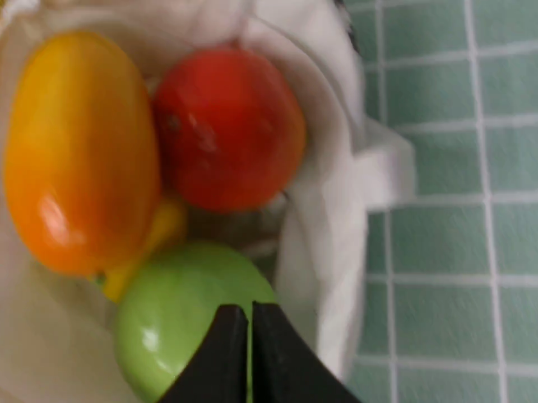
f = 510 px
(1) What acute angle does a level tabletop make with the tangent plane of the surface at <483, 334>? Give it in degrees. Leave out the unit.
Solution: 0
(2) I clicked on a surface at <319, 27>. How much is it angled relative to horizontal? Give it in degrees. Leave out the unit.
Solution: 39
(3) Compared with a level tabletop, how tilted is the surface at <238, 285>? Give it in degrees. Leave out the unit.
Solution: 51
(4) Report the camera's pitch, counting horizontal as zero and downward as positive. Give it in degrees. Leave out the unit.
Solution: 69
